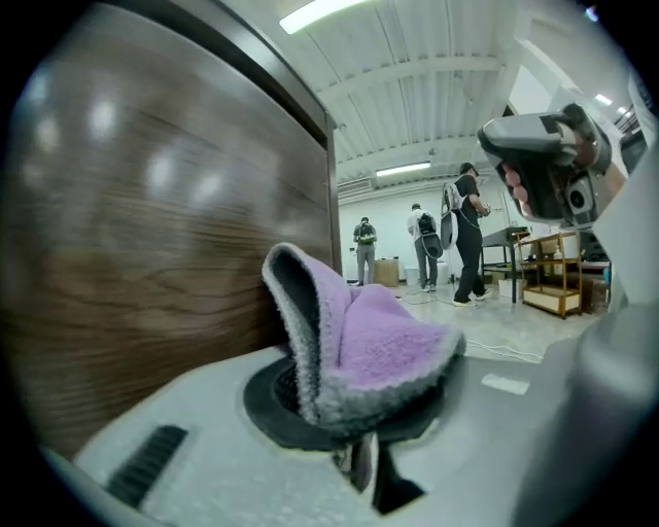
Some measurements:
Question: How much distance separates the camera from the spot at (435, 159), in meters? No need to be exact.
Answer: Estimated at 2.78 m.

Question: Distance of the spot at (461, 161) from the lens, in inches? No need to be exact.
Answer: 103 in from the camera.

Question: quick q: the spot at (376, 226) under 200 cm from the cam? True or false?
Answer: False.

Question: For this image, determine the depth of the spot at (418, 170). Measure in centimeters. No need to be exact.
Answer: 345 cm, roughly.

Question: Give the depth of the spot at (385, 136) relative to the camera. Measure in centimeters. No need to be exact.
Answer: The depth is 245 cm.

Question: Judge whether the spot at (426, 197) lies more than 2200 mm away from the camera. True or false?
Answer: True.

